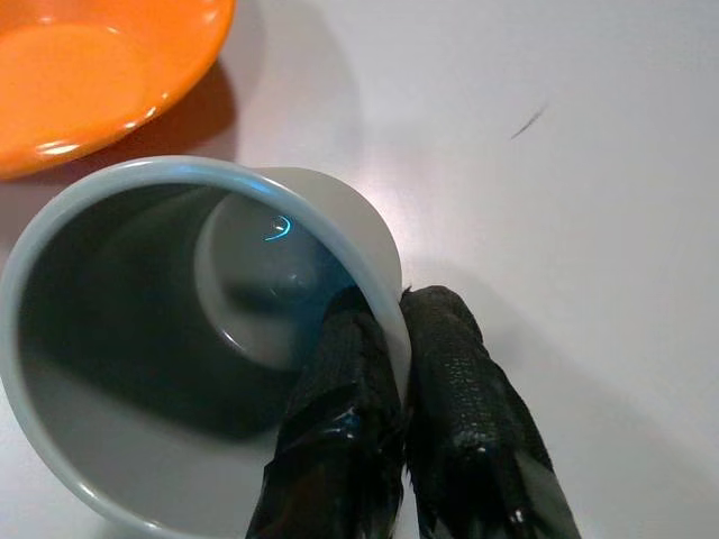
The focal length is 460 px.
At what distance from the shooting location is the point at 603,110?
0.231 metres

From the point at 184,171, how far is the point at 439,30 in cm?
21.7

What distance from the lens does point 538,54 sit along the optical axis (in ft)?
0.799

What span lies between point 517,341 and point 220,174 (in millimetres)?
141

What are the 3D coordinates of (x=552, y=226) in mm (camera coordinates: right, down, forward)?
(83, -17, 198)

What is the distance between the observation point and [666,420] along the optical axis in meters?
0.170

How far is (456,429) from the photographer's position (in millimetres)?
60

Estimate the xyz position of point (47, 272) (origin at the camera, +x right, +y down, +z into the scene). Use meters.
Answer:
(-0.056, 0.001, 0.082)

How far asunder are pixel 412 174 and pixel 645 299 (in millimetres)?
109

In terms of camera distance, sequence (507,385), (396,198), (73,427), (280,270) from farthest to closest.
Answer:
(396,198), (280,270), (73,427), (507,385)

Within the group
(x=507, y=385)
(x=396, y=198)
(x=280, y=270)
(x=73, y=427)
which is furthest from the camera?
(x=396, y=198)

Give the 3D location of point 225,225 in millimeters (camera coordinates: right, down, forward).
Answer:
(-41, -12, 138)

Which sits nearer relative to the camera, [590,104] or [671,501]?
[671,501]

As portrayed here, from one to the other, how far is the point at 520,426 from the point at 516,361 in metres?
0.120

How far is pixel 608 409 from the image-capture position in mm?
169

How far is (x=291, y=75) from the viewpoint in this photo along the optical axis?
22.3 cm

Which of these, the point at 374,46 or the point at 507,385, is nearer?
the point at 507,385

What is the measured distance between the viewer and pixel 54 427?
85 mm

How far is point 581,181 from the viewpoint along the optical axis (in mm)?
210

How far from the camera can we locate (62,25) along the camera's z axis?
220mm

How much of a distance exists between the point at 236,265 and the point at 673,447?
16.6cm

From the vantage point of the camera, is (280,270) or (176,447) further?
(280,270)

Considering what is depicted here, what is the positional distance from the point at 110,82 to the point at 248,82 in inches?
2.39
